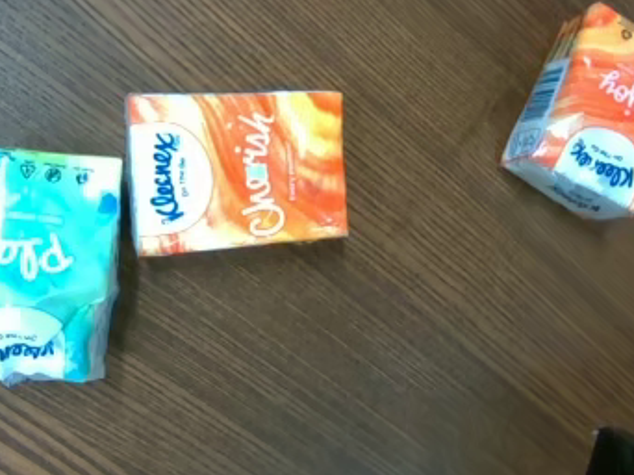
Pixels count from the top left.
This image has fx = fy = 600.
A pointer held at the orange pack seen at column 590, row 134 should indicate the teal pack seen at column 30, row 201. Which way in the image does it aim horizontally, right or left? left
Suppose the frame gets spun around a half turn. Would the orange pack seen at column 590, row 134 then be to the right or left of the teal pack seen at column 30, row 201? left
